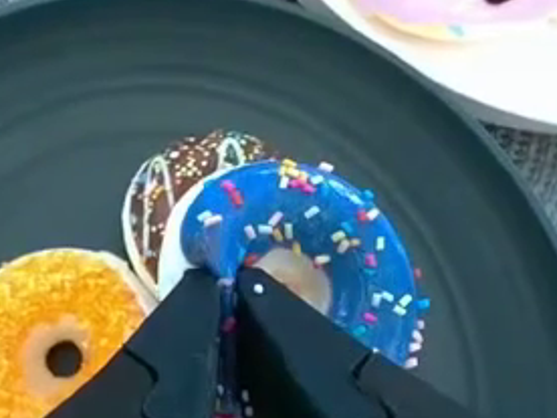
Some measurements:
Checking: how far is the chocolate donut at (x=170, y=184) from the orange mini donut at (x=43, y=344)? Roughly is fine. Spell it out. Answer: two inches
Report the depth value at the chocolate donut at (x=170, y=184). Roughly is fine. Spell it out. Answer: six inches
I need to know which of the orange mini donut at (x=43, y=344) and pixel (x=103, y=7) is farther from the camera. Answer: pixel (x=103, y=7)
Please tell me the depth of pixel (x=426, y=328) as seen from the camera. Roughly is fine. Spell it out. Answer: seven inches
What distance separates pixel (x=362, y=75) from the camera? Roughly is fine. Spell it out. Answer: seven inches
Is pixel (x=342, y=364) more distant from the camera than 1 inch? Answer: yes
what depth is pixel (x=69, y=174) at
Roughly is fine. Spell it out. Answer: six inches
